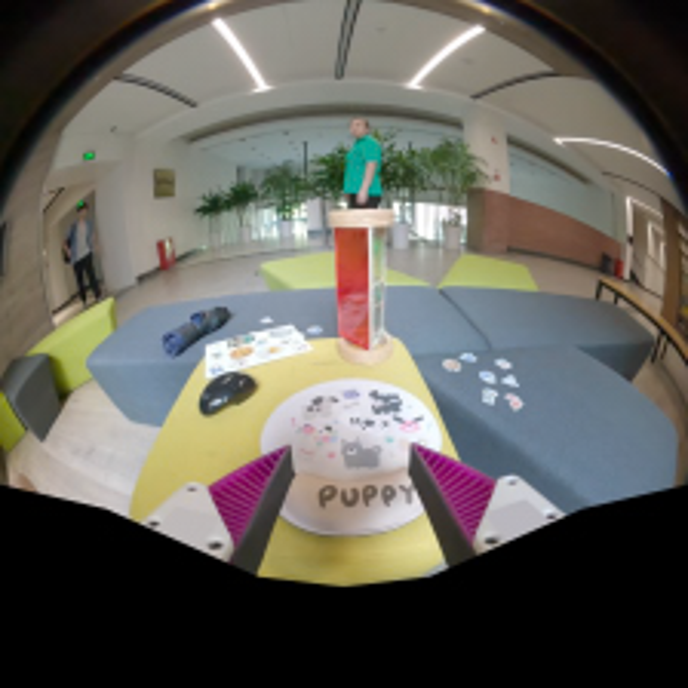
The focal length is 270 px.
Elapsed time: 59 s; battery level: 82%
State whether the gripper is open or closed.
The gripper is open.

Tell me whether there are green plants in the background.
Yes, there are.

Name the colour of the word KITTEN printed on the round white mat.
The word is PUPPY, in dark grey.

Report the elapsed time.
The elapsed time is 59 seconds.

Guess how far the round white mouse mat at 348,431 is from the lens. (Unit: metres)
~0.322 m.

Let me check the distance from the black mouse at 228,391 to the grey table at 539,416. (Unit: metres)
~0.513 m.

